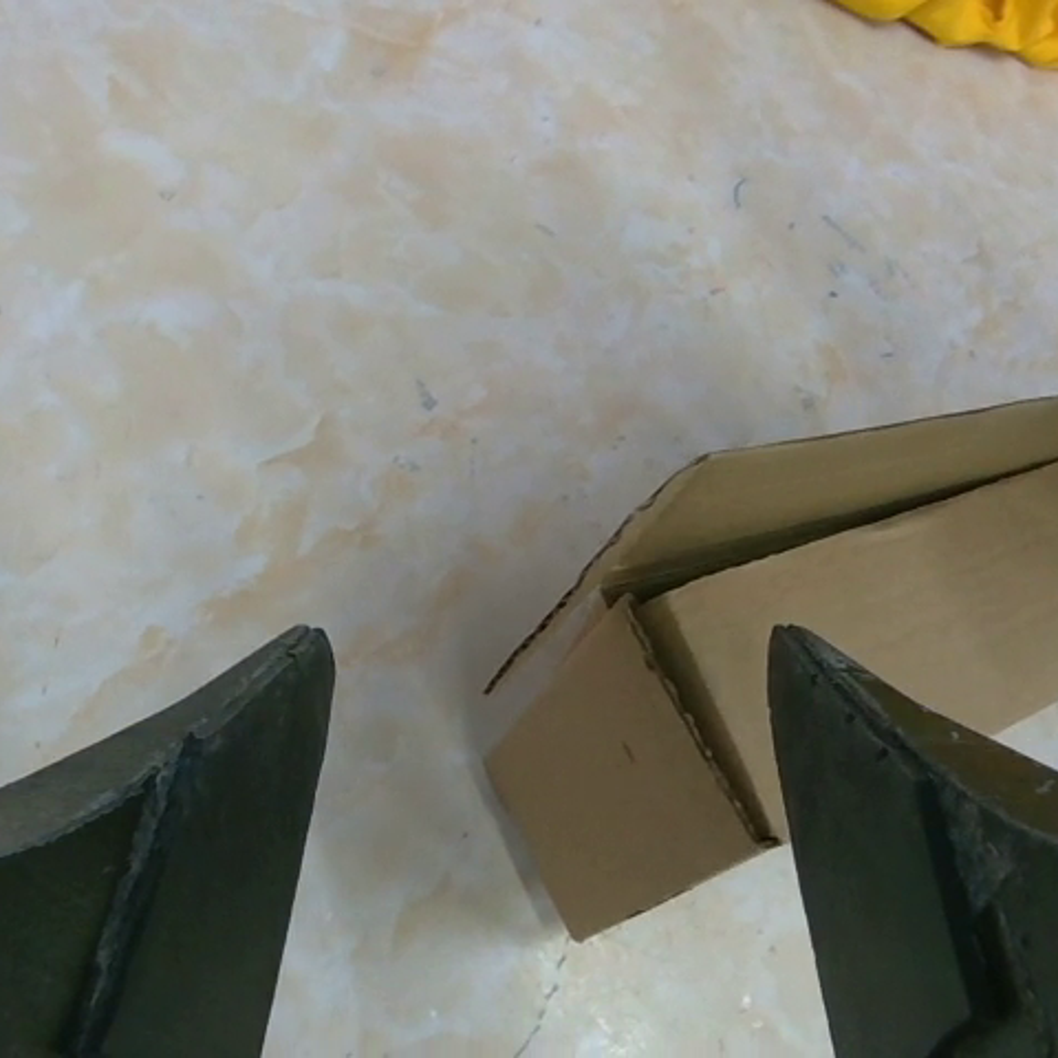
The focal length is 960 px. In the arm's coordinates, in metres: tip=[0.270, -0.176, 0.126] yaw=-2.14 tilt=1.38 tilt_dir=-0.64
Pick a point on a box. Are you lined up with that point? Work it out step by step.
Box: at (995, 545)
Where the gripper would land, going straight down: (386, 801)
Error right in the image ≈ 0.107 m
Error up in the image ≈ 0.042 m
Image right, in the arm's axes = (cos(yaw), sin(yaw)) = (cos(-2.14), sin(-2.14)) = (-0.539, -0.842)
Image up, in the arm's axes = (-sin(yaw), cos(yaw)) = (0.842, -0.539)
Move = error right · image right + error up · image up = 0.107 · (-0.539, -0.842) + 0.042 · (0.842, -0.539) = (-0.022, -0.113) m
New position = tip + move = (0.270, -0.176) + (-0.022, -0.113) = (0.248, -0.289) m
Distance to move = √((-0.022)² + (-0.113)²) = 0.115 m
Lined up (within 0.02 m)? 0.115 ≥ 0.02, so no
